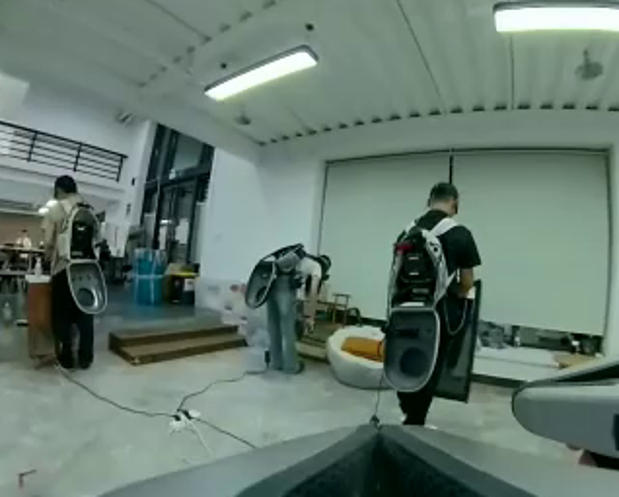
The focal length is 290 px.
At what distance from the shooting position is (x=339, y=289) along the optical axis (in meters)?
3.78

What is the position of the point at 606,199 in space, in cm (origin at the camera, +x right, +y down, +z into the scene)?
(296.1, -61.7, 206.1)

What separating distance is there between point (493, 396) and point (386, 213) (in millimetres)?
2390

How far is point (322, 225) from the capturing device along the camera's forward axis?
13.331 ft

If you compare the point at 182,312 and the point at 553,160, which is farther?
the point at 182,312

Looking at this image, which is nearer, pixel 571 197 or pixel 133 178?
pixel 571 197

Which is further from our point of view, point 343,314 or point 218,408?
point 343,314

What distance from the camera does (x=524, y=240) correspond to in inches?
99.69

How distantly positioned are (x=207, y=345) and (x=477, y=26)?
4.02 metres

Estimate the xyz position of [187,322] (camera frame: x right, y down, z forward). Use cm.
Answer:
(-163.6, 94.1, 379.5)

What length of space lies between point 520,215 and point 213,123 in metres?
4.01

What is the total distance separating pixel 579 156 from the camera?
7.427 feet

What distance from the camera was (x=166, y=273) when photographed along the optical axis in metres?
5.29

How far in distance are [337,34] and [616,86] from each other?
254.8 cm

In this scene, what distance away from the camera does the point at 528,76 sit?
202.8 centimetres

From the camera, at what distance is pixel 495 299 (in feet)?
8.64

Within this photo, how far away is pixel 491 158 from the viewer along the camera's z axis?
2.84 meters

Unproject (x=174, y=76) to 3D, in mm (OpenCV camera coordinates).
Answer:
(-1470, -1806, 2904)

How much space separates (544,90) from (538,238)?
150.7 centimetres

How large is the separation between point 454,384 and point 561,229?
197.1 centimetres

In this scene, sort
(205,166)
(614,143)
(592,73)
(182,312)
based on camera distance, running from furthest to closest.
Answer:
1. (205,166)
2. (182,312)
3. (614,143)
4. (592,73)

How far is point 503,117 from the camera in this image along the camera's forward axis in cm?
264.2

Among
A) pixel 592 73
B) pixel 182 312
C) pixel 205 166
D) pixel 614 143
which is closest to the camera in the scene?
pixel 592 73
